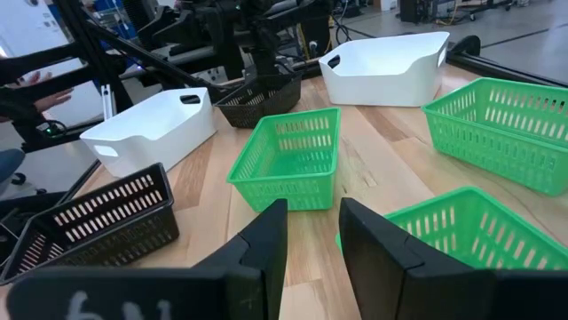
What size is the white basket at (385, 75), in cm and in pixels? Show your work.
Real span ~ 18.6 cm
Opposite edges: (324, 79), (439, 67)
Apparent span = sqrt((439 - 324)**2 + (79 - 67)**2) = 116 px
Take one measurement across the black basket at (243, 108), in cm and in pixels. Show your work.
Real span ~ 16.6 cm
Opposite edges: (226, 116), (300, 81)
Apparent span = sqrt((300 - 226)**2 + (116 - 81)**2) = 82 px
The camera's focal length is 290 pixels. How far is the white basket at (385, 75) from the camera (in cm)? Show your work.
Depth = focal length * real span / apparent span = 290 * 18.6 / 116 = 46.5 cm
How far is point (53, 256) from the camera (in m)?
0.321
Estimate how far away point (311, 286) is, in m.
0.244
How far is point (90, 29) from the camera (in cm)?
58.4
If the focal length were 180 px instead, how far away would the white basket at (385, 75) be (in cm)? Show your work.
Depth = focal length * real span / apparent span = 180 * 18.6 / 116 = 28.9 cm
